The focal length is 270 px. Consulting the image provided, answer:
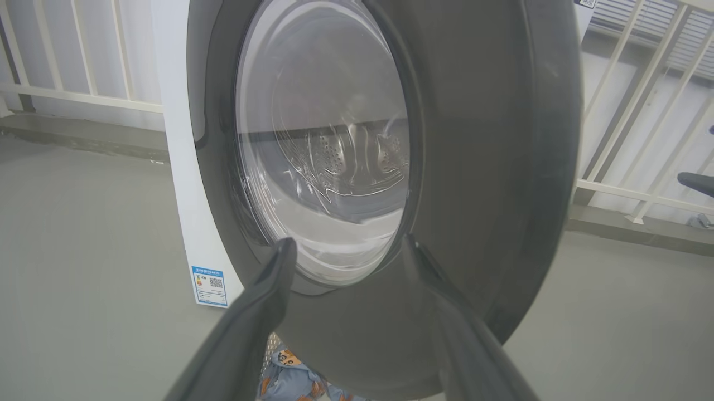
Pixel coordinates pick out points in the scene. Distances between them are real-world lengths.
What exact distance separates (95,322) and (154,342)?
0.15 metres

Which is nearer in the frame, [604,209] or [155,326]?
[155,326]

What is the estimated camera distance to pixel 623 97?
1.21 m

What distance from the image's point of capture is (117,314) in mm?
591

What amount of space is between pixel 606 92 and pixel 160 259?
1886 millimetres

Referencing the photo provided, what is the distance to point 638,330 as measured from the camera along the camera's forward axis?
803mm

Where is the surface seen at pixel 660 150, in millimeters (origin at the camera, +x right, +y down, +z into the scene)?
(1481, -323, 1256)

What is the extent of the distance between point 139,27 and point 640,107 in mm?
2244

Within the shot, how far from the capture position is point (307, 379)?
469 mm

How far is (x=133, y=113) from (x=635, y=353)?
7.162 ft

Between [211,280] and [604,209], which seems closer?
[211,280]

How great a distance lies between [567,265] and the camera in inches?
42.37

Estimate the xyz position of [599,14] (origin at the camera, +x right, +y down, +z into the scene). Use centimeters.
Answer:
(96.2, -80.5, 101.6)

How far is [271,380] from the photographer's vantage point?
1.515 feet

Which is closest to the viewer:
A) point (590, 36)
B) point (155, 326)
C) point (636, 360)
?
point (155, 326)

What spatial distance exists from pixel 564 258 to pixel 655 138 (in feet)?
2.66

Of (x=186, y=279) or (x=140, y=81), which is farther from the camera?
(x=140, y=81)

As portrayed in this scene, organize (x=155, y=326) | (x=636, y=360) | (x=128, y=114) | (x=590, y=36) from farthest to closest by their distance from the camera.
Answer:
(x=128, y=114), (x=590, y=36), (x=636, y=360), (x=155, y=326)

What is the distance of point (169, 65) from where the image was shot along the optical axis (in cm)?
38.7

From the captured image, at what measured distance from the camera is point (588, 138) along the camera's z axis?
1301 mm

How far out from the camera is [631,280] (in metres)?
1.04

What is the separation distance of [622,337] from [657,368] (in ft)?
0.34

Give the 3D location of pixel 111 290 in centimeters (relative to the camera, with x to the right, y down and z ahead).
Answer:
(-59.3, 18.0, 64.0)
